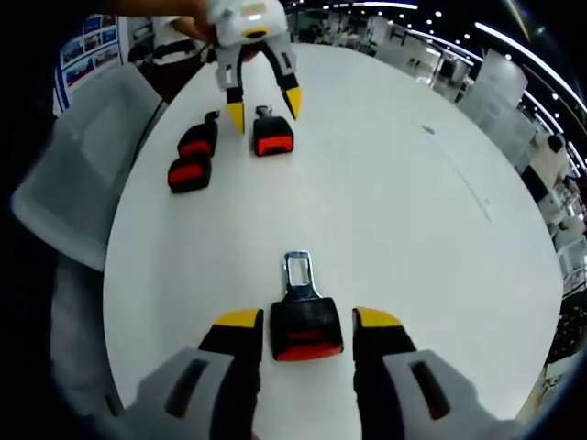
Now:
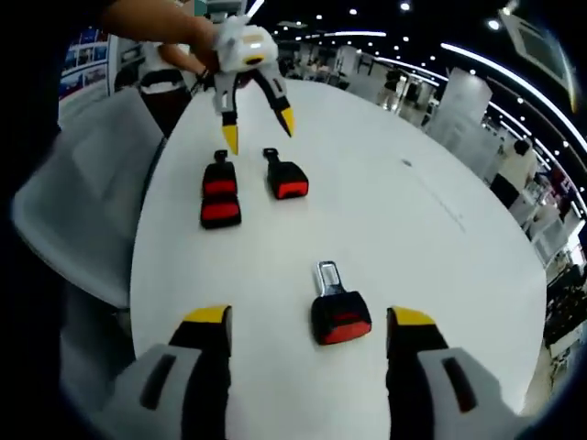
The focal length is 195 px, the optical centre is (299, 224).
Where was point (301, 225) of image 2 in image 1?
[277, 188]
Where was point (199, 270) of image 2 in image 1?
[162, 235]
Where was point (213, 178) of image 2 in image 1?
[189, 139]
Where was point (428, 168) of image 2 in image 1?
[455, 141]
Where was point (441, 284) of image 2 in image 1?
[448, 284]
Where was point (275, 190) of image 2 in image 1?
[255, 148]
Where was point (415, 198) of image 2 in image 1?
[434, 170]
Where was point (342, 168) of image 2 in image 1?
[347, 127]
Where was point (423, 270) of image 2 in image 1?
[427, 262]
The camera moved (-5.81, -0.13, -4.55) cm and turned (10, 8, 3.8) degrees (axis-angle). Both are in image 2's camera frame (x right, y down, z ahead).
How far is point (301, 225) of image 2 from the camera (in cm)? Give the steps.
Match in image 1: (277, 188)
Lens distortion: small
With the camera's turn undone = (277, 188) rotated by (-10, -8, -3.8) degrees = (248, 224)
Parallax in x = 248 - 301 = -53 px
Pixels from centre = 248 - 299 = -51 px
Depth = (focal length × move right - pixels from centre × move ahead) / parallax = (195 × (-5.81) - (-51) × (-4.55)) / (-53) = (-1132.95 - 232.05) / (-53) = -1365 / (-53) = 25.8 cm
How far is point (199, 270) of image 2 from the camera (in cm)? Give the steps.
Match in image 1: (162, 235)
Lens distortion: too large to triangulate
Depth by eye ≈ 18.9 cm
